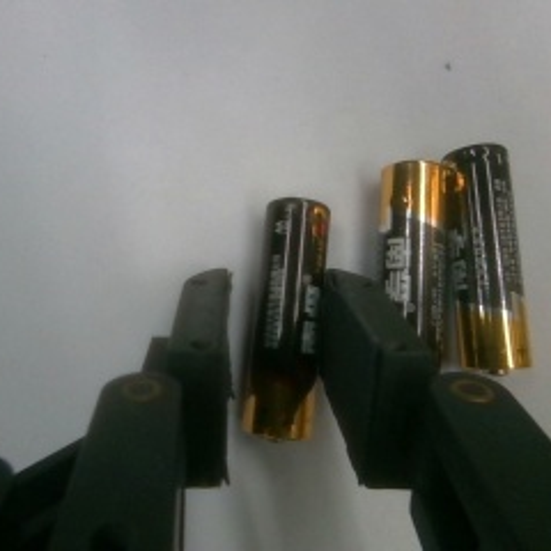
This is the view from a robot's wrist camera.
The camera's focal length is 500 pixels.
(1) Jaw opening for the battery at 281,370? Report lengths in centimetres.
Solution: 1.1 centimetres
(2) What's the depth of the battery at 281,370 in this frame?
Options: 9.1 centimetres | 5.6 centimetres
Solution: 9.1 centimetres
